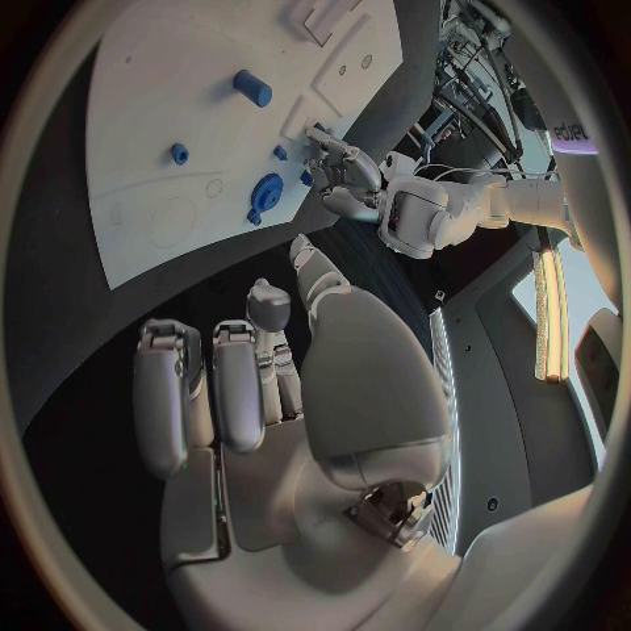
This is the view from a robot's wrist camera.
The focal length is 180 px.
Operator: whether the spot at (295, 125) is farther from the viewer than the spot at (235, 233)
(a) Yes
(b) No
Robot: b
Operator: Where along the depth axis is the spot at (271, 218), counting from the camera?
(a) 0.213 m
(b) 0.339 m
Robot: b
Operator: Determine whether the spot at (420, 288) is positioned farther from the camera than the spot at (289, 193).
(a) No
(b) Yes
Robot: b
